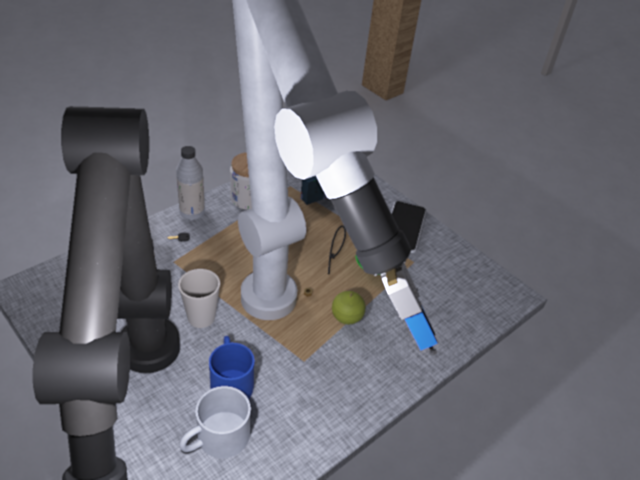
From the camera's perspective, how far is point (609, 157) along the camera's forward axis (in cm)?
323.9

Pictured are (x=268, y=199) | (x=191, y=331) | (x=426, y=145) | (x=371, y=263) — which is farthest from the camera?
(x=426, y=145)

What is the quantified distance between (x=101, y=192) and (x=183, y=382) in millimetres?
485

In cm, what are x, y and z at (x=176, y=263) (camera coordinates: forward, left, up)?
(135.5, 29.7, -4.9)

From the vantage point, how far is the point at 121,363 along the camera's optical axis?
0.753 meters

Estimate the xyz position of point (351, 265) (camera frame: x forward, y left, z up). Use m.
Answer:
(1.393, -0.067, -0.054)

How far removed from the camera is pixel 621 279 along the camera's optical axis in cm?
261.1

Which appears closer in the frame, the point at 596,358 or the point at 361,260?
the point at 361,260

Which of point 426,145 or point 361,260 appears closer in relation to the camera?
point 361,260

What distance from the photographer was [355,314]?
1237 mm

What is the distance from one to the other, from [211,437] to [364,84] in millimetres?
2793

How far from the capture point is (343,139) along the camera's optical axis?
74.8 cm

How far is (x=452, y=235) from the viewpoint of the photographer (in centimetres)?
149.0

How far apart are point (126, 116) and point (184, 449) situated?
0.528m

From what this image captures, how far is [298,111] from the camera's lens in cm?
73.8

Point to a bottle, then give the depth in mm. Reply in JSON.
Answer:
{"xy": [190, 185], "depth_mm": 1390}

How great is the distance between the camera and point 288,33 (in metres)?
0.804

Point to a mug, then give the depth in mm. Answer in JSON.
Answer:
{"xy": [220, 417], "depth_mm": 1101}

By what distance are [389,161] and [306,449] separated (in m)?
2.140
